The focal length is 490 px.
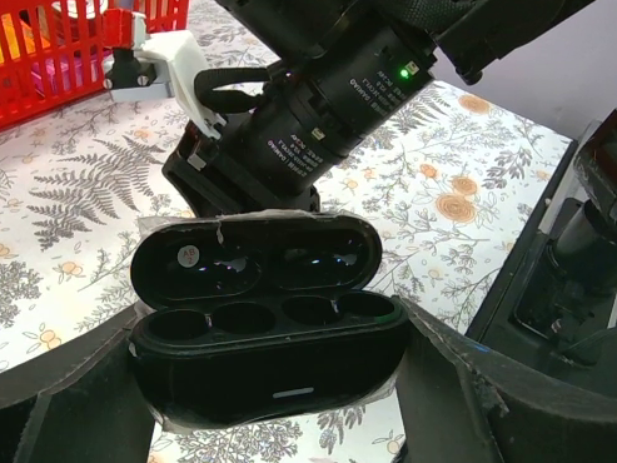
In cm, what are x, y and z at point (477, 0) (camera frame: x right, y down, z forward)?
(7.2, -9.9, 21.6)

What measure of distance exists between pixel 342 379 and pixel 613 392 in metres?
0.351

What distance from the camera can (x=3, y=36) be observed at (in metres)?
0.398

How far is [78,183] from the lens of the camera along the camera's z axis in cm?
42.8

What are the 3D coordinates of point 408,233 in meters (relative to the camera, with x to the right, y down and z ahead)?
(0.091, 0.002, 0.455)

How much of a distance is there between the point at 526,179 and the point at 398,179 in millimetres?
150

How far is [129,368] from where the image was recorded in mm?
108

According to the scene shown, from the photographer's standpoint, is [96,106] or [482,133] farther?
[482,133]

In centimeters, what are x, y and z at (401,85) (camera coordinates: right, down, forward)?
(4.7, -7.3, 25.2)

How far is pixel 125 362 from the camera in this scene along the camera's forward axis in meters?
0.105

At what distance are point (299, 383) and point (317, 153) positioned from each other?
18.3cm

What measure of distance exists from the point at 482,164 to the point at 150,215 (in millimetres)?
358

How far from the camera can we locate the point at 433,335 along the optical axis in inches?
4.33

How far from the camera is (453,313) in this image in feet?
1.308

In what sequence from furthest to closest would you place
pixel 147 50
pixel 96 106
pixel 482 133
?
1. pixel 482 133
2. pixel 96 106
3. pixel 147 50

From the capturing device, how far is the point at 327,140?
27.1 centimetres

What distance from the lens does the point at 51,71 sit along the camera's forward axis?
1.513ft

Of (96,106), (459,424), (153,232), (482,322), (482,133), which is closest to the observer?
(459,424)

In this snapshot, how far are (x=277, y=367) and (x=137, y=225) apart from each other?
0.332 meters

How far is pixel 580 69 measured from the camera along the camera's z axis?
2.058ft

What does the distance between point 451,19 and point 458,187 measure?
31.3 centimetres

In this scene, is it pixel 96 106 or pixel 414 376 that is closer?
pixel 414 376

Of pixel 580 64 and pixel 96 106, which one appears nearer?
pixel 96 106
